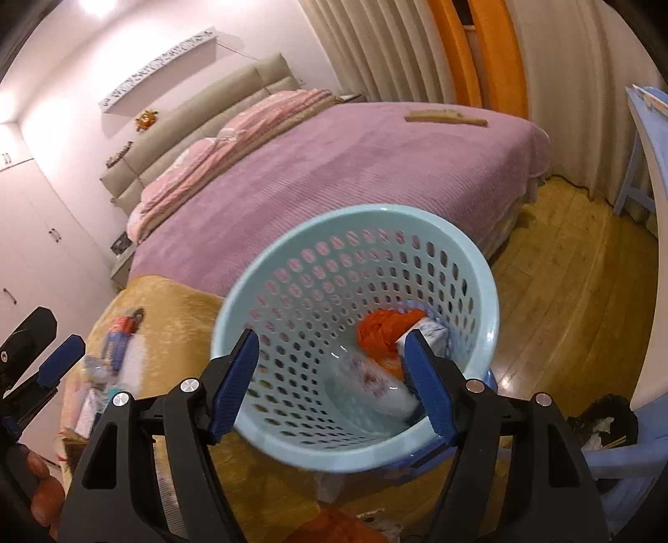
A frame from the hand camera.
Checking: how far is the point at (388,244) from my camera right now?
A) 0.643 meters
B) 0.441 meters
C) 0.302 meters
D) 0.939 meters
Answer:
C
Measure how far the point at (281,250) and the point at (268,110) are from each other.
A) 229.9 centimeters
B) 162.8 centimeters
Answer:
B
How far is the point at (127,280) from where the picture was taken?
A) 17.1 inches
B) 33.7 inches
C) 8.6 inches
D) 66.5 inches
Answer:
D
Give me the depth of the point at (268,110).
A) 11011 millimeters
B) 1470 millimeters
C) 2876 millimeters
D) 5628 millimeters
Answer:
B
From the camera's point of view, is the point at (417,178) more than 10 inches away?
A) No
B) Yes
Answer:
B
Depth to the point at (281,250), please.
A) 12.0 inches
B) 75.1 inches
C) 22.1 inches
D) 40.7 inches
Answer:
A
